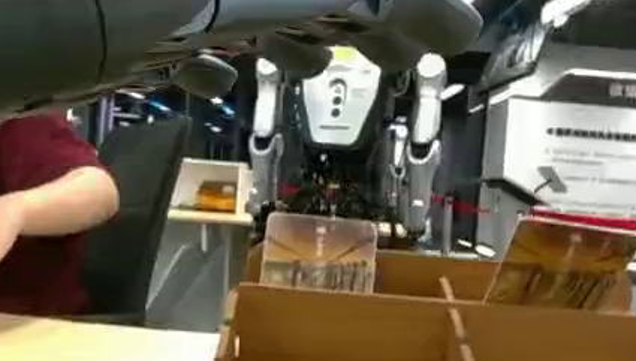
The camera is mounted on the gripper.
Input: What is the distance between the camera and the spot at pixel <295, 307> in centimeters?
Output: 29
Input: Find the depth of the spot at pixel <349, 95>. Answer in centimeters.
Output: 222
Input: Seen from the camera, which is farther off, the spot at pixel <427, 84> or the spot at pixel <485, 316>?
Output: spot at pixel <427, 84>
